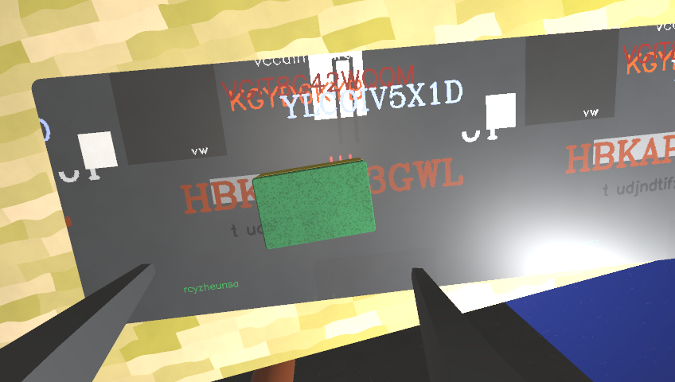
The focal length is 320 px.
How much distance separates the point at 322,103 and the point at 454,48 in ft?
0.428

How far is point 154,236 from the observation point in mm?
304

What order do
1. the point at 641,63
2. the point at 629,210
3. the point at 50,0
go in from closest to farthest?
the point at 50,0 < the point at 641,63 < the point at 629,210

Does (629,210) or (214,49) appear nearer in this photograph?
(214,49)

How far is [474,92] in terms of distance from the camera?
298 mm

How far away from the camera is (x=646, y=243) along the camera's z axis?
335 millimetres

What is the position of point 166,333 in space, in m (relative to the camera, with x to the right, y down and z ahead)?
(-0.174, 0.144, 0.321)

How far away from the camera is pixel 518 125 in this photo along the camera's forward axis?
1.003 ft

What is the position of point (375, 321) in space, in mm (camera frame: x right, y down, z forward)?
(40, 137, 333)

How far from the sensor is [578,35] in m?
0.295

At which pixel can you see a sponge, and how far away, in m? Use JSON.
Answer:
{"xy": [314, 203], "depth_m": 0.269}

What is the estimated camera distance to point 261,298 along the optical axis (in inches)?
12.63

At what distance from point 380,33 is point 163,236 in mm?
278

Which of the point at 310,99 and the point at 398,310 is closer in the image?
the point at 310,99

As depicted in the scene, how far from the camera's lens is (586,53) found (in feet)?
0.977

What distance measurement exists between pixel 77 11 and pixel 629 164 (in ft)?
1.745

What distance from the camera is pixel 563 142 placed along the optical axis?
12.25 inches

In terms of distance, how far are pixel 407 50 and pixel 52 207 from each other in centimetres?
35.8
